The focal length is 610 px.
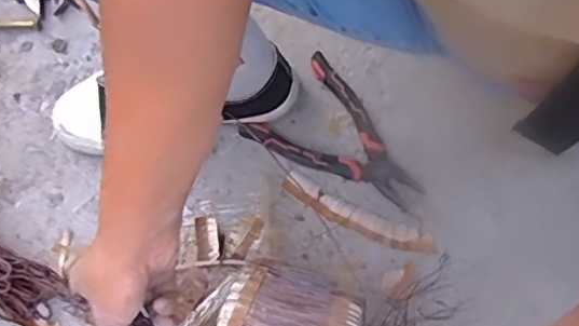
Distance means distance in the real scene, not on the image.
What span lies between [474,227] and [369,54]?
21.3 centimetres

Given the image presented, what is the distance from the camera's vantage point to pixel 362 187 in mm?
609

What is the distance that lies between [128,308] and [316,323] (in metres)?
0.14

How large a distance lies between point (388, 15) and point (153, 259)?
241mm

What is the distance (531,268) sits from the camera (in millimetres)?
573

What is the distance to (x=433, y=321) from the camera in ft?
1.83

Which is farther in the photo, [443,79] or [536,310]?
[443,79]

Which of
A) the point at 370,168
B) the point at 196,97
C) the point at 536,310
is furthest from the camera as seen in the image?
the point at 370,168

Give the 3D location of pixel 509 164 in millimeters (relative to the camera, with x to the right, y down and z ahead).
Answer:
(219, 2, 606)

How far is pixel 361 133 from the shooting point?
620mm

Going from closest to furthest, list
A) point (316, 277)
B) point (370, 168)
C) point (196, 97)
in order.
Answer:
point (196, 97)
point (316, 277)
point (370, 168)

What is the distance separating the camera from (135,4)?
0.33m

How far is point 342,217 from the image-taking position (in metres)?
0.60

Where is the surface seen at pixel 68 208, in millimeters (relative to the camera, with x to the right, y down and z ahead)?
(-229, 47, 631)

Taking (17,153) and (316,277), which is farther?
(17,153)

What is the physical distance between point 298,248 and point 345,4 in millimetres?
266

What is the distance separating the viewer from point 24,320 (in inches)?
22.46

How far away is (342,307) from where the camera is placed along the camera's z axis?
1.421 ft

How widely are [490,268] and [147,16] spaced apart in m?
0.40

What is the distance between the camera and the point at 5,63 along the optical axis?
69.8cm

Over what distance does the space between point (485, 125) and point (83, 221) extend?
42.1cm

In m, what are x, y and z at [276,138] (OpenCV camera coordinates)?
(-0.013, -0.025, 0.625)

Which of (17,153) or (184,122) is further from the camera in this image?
(17,153)
